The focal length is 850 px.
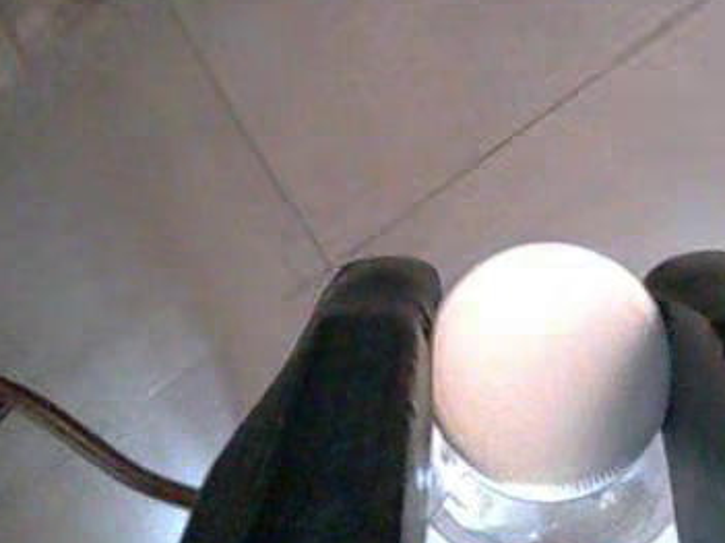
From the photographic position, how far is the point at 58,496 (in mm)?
953

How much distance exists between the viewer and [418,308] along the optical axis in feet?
0.282

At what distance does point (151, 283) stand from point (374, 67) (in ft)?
1.060

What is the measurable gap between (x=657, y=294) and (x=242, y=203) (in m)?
0.723

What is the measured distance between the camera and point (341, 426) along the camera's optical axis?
6.5 cm

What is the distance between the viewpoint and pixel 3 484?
987 millimetres

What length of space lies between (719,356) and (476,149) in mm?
617

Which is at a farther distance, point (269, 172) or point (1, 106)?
point (1, 106)

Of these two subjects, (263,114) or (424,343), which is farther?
(263,114)

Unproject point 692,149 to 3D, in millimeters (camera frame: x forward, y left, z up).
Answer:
(594, -244, 90)

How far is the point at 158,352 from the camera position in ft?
2.863

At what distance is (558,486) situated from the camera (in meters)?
0.083

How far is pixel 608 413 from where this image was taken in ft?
0.270

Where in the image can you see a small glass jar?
(550, 403)

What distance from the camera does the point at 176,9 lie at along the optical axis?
79.9cm

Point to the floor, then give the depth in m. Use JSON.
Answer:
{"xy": [686, 50], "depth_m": 0.585}

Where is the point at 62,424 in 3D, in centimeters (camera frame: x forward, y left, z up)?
(78.4, 25.8, -13.3)

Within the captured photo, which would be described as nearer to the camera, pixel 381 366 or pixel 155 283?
pixel 381 366

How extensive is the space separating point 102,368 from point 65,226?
151mm
